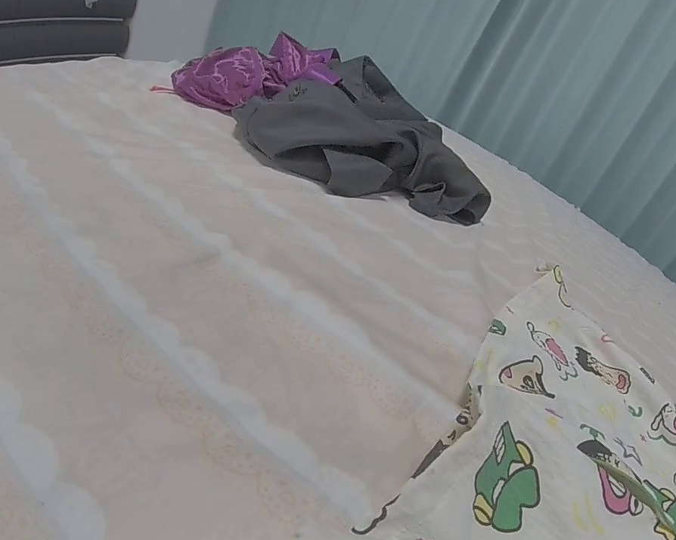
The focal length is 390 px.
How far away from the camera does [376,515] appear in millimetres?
128

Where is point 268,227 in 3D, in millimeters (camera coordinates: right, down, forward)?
(-51, -32, 301)

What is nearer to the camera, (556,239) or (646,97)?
(556,239)

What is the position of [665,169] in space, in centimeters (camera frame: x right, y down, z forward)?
(114.3, -44.8, 115.5)

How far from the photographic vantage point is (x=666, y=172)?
3.786ft

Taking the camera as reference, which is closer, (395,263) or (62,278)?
(62,278)

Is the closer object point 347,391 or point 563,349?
point 347,391

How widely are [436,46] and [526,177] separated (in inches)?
31.11

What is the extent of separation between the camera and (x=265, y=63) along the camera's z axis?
540mm

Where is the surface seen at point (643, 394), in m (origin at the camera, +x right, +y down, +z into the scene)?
(0.261, 0.093, 0.261)

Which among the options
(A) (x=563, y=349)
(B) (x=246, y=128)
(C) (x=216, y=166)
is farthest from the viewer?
(B) (x=246, y=128)

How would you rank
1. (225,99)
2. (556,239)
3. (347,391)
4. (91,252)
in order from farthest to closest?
(556,239), (225,99), (91,252), (347,391)

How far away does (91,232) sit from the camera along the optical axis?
234 mm

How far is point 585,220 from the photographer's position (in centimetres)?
98.4

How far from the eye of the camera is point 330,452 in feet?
0.494

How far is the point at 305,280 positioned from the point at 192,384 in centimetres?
10.9

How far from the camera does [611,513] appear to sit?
0.445ft

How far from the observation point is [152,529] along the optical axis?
0.345 feet

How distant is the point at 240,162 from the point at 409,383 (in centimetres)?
29.3

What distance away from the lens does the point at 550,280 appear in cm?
31.0

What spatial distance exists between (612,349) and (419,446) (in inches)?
9.79
